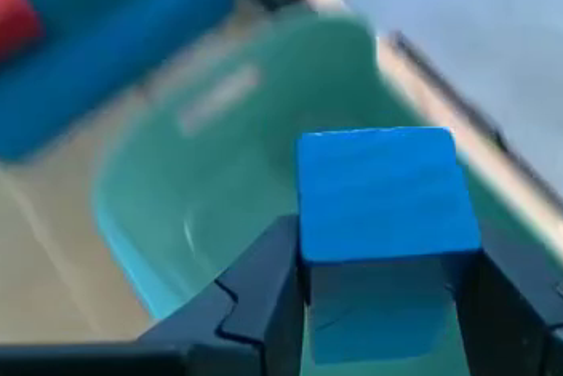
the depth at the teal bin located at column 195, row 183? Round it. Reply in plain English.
Looking through the camera, the teal bin located at column 195, row 183 is about 11 in away.
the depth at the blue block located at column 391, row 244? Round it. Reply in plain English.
Looking through the camera, the blue block located at column 391, row 244 is about 3 in away.
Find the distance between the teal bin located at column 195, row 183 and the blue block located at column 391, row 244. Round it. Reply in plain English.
As the crow flies, the teal bin located at column 195, row 183 to the blue block located at column 391, row 244 is 8 in.
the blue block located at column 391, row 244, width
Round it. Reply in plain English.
The span of the blue block located at column 391, row 244 from edge to edge is 1 in.
